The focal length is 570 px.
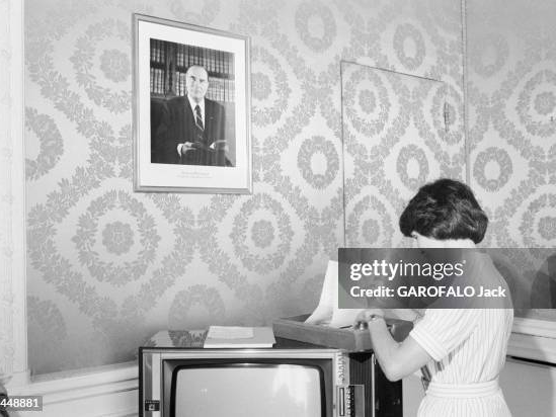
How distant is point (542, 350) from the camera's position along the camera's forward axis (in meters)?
2.12

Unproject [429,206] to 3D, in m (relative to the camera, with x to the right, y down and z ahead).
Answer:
(0.38, 0.00, 1.42)

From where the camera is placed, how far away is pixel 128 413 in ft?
5.55

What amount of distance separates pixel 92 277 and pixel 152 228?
23 centimetres

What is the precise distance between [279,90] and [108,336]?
3.28ft

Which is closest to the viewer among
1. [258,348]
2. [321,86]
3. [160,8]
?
[258,348]

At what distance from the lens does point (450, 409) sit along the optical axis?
54.7 inches

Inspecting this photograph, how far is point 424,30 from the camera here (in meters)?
2.46

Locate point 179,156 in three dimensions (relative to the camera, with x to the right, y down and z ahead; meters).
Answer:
(-0.31, -0.16, 1.82)

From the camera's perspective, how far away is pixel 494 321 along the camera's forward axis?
1355mm

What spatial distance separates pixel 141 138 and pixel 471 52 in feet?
5.26

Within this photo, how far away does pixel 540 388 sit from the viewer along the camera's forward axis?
214 centimetres

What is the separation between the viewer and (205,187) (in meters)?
1.86

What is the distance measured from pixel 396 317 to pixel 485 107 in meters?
1.12

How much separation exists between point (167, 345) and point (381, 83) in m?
1.41

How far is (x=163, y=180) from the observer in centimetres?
178

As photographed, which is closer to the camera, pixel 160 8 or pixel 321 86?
pixel 160 8

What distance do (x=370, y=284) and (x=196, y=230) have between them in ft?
2.23

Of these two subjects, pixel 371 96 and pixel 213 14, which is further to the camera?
pixel 371 96

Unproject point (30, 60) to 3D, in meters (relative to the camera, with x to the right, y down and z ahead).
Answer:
(-0.68, -0.41, 1.59)

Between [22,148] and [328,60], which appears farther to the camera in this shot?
[328,60]

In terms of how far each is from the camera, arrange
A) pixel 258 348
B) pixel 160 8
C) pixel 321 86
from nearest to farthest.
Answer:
pixel 258 348 < pixel 160 8 < pixel 321 86

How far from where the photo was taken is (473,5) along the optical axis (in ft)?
8.43
